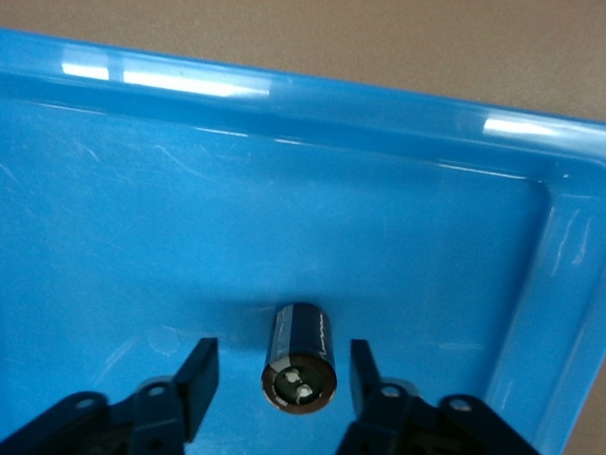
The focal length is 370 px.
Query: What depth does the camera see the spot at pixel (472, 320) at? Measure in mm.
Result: about 183 millimetres
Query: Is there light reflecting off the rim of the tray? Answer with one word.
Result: Yes
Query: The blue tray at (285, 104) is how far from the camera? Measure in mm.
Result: about 129 millimetres
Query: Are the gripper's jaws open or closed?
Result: The gripper's jaws are open.
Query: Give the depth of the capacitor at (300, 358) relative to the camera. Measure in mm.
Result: about 140 millimetres
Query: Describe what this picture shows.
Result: A dark cylindrical capacitor lies in a shiny blue tray on a brown surface, with the two black jaws of a gripper on either side of it.
